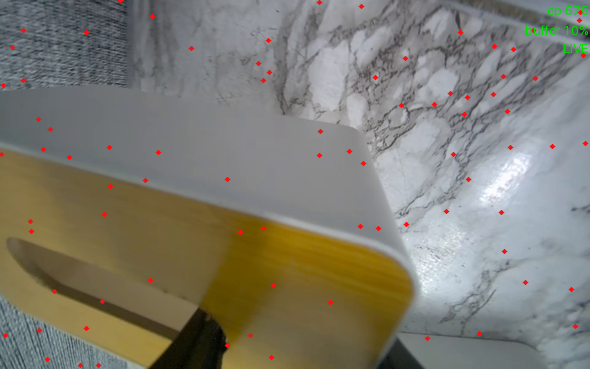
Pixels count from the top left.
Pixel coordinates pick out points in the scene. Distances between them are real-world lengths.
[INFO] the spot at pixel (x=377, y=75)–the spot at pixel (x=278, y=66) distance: 10.3 cm
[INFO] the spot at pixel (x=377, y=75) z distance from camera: 19.7 cm
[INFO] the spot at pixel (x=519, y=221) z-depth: 19.0 cm
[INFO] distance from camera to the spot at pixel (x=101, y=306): 9.2 cm
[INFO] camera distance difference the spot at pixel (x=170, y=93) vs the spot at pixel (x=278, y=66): 5.7 cm
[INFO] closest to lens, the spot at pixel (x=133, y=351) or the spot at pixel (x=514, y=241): the spot at pixel (x=133, y=351)
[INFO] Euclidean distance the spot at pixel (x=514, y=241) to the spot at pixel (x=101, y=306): 31.6 cm
